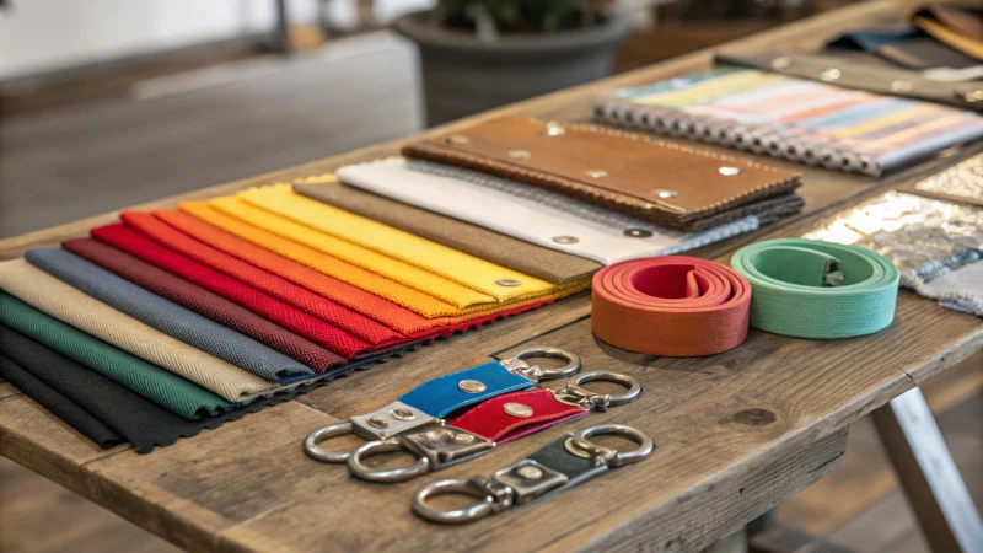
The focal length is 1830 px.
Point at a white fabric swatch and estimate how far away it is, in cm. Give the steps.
Position in the image: (527, 209)
Opposite edges: (336, 172), (756, 227)
Size in pixels = sqrt((756 - 336)**2 + (227 - 172)**2) = 424 px
True size ~ 23.4 cm
Depth = focal length * true size / size in pixels = 1830 * 23.4 / 424 = 101.0 cm
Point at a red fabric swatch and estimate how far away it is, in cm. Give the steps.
Position in the image: (232, 289)
Opposite edges: (97, 227), (368, 350)
Size in pixels = sqrt((368 - 97)**2 + (350 - 227)**2) = 298 px
True size ~ 15.0 cm
Depth = focal length * true size / size in pixels = 1830 * 15.0 / 298 = 92.1 cm
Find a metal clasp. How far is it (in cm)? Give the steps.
Position in the image: (530, 476)
Opposite edges: (417, 513), (650, 439)
Size in pixels = sqrt((650 - 417)**2 + (513 - 439)**2) = 244 px
True size ~ 10.3 cm
Depth = focal length * true size / size in pixels = 1830 * 10.3 / 244 = 77.2 cm
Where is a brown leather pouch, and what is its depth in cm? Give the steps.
Position in the image: (617, 171)
Opposite edges: (403, 149), (801, 200)
Size in pixels = sqrt((801 - 403)**2 + (200 - 149)**2) = 401 px
True size ~ 22.6 cm
Depth = focal length * true size / size in pixels = 1830 * 22.6 / 401 = 103.1 cm
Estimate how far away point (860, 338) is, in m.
0.891
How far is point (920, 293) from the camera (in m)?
0.934
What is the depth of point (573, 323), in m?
0.917
